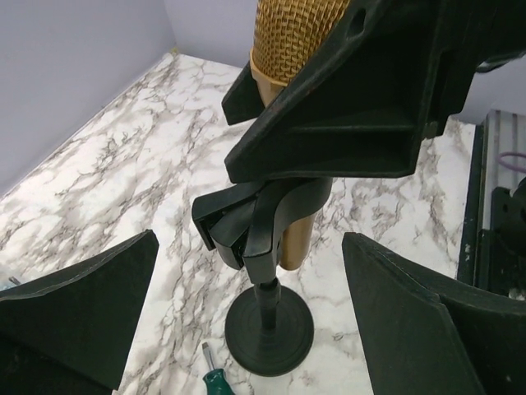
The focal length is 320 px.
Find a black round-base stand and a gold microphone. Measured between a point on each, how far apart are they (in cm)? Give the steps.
Black round-base stand: pixel (269, 325), depth: about 37.3 cm
Gold microphone: pixel (292, 28), depth: about 12.1 cm
Offset across the image: about 20.9 cm
Depth offset = 37.3 - 12.1 = 25.2 cm
Total distance = sqrt(offset across the image^2 + depth offset^2) = sqrt(20.9^2 + 25.2^2) = 32.7 cm
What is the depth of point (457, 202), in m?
0.510
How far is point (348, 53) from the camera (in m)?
0.106
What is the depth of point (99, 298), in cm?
9.7
